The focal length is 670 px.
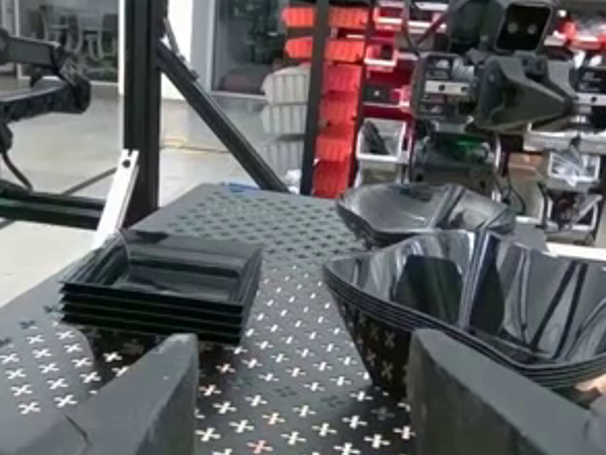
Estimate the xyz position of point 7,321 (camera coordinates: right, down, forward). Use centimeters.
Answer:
(-11.4, 3.6, 24.7)

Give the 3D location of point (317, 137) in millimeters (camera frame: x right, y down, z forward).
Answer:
(53, -388, 2955)

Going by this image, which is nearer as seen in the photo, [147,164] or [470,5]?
[470,5]

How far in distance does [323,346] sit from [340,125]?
8.844 feet

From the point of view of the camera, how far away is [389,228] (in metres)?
0.414

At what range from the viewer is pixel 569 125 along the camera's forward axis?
2.062ft

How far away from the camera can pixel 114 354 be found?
236mm

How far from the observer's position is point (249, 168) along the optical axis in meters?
0.776

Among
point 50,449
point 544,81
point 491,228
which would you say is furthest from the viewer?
point 544,81

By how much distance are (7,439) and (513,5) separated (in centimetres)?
54.6

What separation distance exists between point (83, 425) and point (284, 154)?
299.4cm

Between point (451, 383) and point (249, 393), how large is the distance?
14.2cm

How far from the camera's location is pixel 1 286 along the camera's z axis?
8.231 feet

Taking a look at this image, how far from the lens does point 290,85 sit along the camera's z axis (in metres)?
3.001

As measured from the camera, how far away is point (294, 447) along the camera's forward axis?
0.200m

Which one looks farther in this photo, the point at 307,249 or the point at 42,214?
the point at 42,214

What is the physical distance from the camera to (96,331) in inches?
9.83

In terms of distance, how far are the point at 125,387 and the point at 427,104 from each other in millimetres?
543

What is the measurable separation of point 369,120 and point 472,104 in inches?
91.08

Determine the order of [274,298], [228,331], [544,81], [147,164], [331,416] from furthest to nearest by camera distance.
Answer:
1. [147,164]
2. [544,81]
3. [274,298]
4. [228,331]
5. [331,416]

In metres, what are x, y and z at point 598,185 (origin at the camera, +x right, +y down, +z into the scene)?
(0.971, -0.138, 2.340)

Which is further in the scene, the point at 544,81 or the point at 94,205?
the point at 94,205

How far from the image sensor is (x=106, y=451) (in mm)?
65
